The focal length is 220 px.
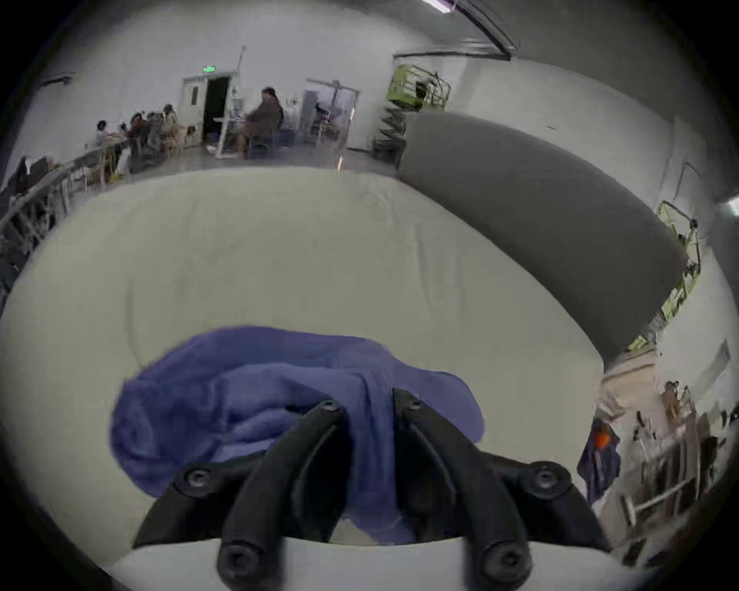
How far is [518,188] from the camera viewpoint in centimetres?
65.7

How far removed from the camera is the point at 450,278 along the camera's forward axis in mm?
495

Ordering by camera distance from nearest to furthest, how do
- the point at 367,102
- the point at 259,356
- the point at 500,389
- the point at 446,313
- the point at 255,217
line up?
the point at 259,356
the point at 500,389
the point at 446,313
the point at 255,217
the point at 367,102

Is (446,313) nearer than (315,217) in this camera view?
Yes

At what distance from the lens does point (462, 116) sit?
0.761 metres

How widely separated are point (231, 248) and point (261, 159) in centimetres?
401.8

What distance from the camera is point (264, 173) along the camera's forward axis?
2.568 ft

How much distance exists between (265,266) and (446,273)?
15.74 inches

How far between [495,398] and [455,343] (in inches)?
4.48

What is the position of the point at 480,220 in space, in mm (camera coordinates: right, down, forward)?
(485, -330, 845)

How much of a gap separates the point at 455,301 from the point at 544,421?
0.295 m

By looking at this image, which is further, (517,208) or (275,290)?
(517,208)

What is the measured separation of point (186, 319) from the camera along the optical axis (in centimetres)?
23.6

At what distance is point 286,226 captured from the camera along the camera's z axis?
479 mm

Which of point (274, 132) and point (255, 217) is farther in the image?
point (274, 132)

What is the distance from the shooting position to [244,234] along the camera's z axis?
417mm

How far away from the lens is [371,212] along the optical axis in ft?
2.216

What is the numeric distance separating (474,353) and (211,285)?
0.448 metres

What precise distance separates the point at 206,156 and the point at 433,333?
16.274 ft

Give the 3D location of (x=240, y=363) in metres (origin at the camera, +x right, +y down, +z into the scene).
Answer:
(-0.104, 0.054, 0.151)

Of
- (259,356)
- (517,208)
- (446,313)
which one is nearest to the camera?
(259,356)

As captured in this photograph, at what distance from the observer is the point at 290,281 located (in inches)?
13.81

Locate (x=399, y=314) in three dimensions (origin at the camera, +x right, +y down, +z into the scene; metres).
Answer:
(0.049, 0.031, 0.360)
